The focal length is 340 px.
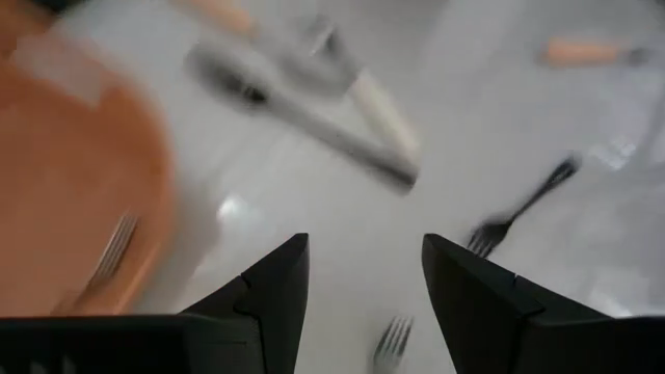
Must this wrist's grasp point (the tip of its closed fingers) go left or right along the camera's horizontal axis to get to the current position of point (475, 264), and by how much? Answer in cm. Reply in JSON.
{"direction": "right", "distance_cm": 2.4}

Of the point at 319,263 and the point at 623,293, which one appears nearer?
the point at 319,263

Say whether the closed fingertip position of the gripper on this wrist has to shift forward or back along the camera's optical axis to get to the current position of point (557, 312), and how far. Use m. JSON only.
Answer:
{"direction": "back", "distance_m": 0.051}

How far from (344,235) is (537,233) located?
0.655 feet

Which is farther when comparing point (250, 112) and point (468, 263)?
point (250, 112)

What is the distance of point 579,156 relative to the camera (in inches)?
14.29

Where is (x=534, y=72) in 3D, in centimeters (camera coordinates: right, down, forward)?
(22.1, -13.1, 36.9)

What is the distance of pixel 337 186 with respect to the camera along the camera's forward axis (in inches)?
11.40

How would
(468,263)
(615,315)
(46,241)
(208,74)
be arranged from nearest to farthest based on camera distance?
(468,263)
(46,241)
(208,74)
(615,315)

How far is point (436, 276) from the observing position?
94 millimetres

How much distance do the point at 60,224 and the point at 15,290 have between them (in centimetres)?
4.6

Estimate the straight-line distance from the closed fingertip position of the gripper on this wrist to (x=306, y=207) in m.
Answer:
0.172

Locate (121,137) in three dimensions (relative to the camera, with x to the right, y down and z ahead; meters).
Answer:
(-0.140, -0.034, 0.219)

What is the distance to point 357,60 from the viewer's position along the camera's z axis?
1.043 ft

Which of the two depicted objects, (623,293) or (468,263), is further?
(623,293)

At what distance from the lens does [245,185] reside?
270 mm

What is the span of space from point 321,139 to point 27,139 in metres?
0.211

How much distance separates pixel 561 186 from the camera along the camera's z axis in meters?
0.351

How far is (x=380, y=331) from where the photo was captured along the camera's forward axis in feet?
0.884

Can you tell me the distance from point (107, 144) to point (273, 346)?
0.762 feet

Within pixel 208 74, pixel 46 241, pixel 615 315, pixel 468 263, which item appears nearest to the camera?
pixel 468 263

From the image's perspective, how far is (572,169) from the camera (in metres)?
0.354

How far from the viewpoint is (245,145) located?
0.277 metres

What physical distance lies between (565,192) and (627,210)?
8.3 cm

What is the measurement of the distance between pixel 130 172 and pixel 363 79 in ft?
0.674

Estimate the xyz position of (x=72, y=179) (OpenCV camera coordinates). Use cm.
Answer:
(-18.4, -0.8, 23.3)

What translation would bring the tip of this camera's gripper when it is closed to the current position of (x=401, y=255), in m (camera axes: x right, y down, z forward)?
(0.047, 0.037, 0.180)
